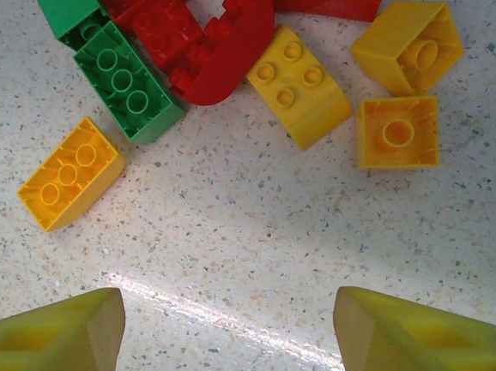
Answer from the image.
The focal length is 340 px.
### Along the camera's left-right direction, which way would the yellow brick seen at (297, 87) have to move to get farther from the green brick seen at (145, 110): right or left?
right

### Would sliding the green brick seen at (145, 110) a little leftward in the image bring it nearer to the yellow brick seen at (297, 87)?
no

